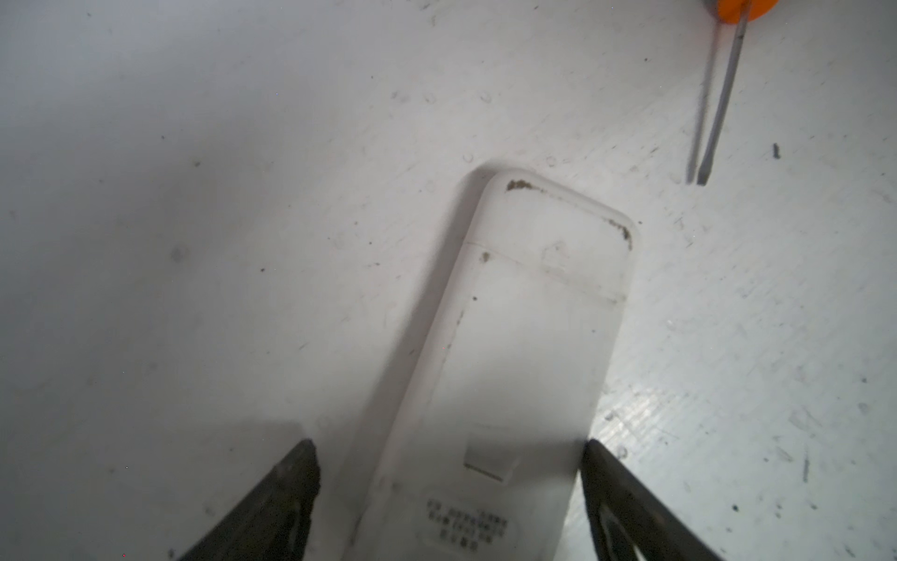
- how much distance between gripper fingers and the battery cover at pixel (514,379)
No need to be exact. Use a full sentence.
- Measured from the fingertips, the battery cover at pixel (514,379) is 3 centimeters away.
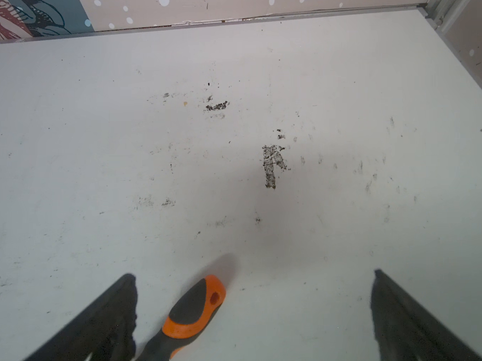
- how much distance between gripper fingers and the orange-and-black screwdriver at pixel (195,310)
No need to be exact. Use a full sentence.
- Measured from the fingertips, the orange-and-black screwdriver at pixel (195,310) is 10 centimeters away.
